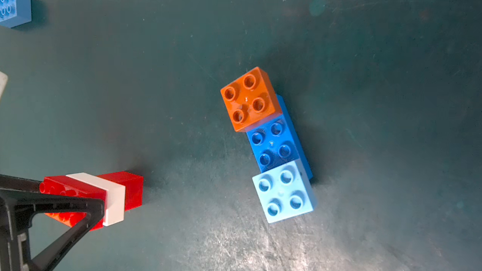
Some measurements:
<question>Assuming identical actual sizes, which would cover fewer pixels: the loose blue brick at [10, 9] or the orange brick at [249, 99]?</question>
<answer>The loose blue brick.</answer>
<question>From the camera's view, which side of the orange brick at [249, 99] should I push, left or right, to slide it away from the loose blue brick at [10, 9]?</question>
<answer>Left.</answer>
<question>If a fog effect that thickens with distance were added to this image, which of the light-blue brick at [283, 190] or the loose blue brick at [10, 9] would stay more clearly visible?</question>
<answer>The light-blue brick.</answer>
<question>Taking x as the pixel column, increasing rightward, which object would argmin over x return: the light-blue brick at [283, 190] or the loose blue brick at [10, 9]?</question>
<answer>The loose blue brick.</answer>
